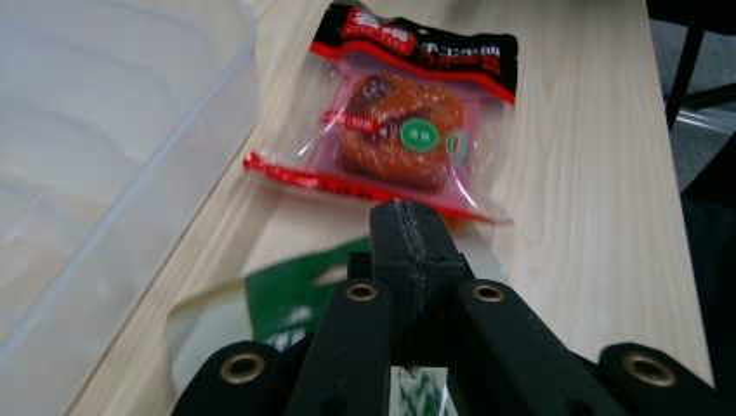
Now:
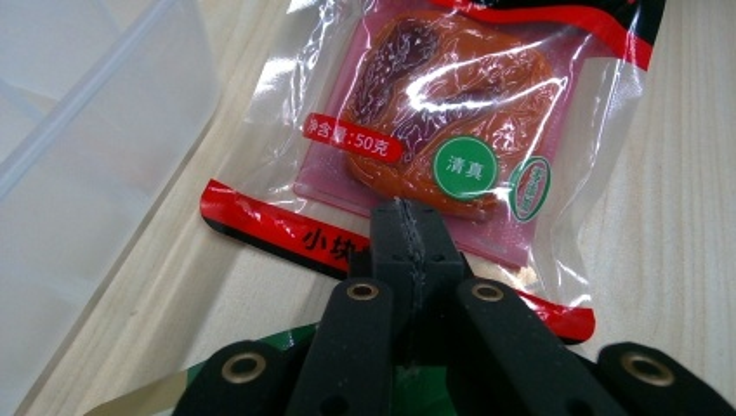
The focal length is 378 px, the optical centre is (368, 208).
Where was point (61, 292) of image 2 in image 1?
[172, 220]
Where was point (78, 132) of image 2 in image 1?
[199, 120]
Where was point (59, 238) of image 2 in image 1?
[179, 183]
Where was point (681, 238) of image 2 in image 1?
[570, 202]
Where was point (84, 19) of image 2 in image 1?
[160, 62]
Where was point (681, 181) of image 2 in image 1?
[573, 167]
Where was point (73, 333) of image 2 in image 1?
[168, 256]
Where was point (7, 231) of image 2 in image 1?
[165, 169]
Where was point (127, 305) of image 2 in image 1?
[202, 241]
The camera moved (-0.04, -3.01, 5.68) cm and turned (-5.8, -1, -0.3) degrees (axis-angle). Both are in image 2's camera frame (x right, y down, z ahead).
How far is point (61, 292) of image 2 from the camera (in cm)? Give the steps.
Match in image 1: (172, 220)
Lens distortion: small
Without the rotation = (172, 220) rotated by (5.8, 1, 0.3) degrees = (180, 181)
Shift in x = 180 - 61 = 119 px
Pixels from centre = 180 - 368 = -188 px
Depth = (focal length · move right - pixels from centre · move ahead) / shift = (378 · (-0.04) - (-188) · 5.68) / 119 = (-15.12 - (-1067.84)) / 119 = 1052.72 / 119 = 8.8 cm
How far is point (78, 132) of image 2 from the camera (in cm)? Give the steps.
Match in image 1: (199, 120)
Lens distortion: small
Without the rotation = (199, 120) rotated by (5.8, 1, 0.3) degrees = (203, 79)
Shift in x = 203 - 78 = 125 px
Pixels from centre = 203 - 368 = -165 px
Depth = (focal length · move right - pixels from centre · move ahead) / shift = (378 · (-0.04) - (-165) · 5.68) / 125 = (-15.12 - (-937.2)) / 125 = 922.08 / 125 = 7.4 cm
